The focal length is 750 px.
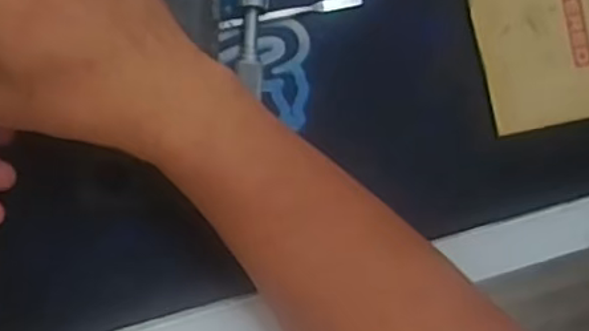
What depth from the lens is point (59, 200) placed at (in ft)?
1.318

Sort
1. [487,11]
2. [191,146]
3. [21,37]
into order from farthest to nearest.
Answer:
[487,11], [191,146], [21,37]

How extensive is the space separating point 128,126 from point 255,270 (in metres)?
0.097

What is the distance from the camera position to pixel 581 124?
463 mm

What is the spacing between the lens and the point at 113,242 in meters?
0.411

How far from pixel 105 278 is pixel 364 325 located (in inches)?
5.79

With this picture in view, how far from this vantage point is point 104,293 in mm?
413

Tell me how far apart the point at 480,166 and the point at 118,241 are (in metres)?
0.214

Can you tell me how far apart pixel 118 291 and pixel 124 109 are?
0.447 ft

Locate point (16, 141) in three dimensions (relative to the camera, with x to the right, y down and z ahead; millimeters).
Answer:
(-144, -12, 386)

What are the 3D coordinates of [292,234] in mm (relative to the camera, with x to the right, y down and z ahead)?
(-1, 32, 347)

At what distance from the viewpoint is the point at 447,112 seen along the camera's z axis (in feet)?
1.469

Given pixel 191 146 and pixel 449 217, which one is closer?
pixel 191 146

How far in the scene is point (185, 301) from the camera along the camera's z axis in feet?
1.369

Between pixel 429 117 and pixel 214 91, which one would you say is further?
pixel 429 117

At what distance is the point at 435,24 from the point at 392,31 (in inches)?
1.03

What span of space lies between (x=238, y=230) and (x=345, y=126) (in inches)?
4.74

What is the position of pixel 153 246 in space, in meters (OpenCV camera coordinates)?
(-0.078, 0.044, 0.413)

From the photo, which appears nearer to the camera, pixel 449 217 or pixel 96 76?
pixel 96 76

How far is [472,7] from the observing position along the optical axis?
1.464ft

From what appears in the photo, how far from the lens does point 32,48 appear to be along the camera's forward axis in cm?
29.8

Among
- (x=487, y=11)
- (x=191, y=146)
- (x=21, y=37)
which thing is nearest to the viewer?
(x=21, y=37)

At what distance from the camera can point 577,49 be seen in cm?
45.9
